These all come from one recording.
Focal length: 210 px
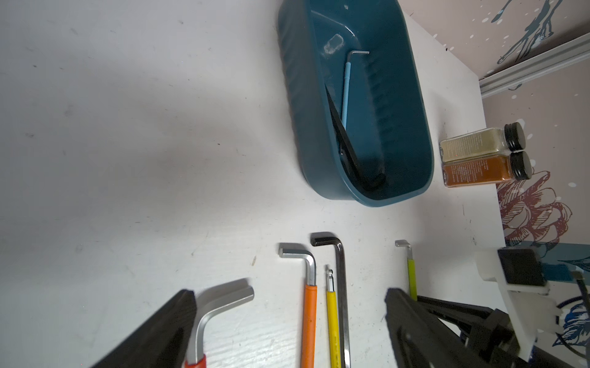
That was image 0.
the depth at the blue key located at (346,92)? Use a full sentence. From the lens, the blue key located at (346,92) is about 0.273 metres away.
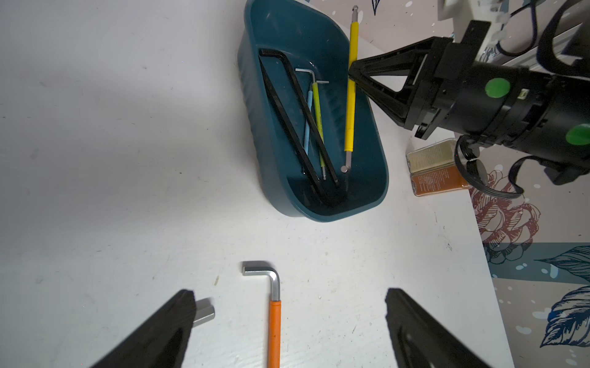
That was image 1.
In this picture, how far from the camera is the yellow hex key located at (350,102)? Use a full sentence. In this image, the depth of the yellow hex key located at (350,102) is roughly 0.229 metres.
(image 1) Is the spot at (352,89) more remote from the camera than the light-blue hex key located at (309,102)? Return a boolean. False
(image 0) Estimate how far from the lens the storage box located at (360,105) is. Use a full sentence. The estimated depth of the storage box located at (360,105) from the camera is 0.289 metres.
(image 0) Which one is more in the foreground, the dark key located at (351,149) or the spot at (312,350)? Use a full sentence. Of the dark key located at (351,149) and the spot at (312,350), the one in front from the camera's view is the spot at (312,350).
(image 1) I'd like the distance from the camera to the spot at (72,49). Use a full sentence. The estimated depth of the spot at (72,49) from the camera is 0.178 metres.
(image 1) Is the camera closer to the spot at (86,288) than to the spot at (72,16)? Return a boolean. True
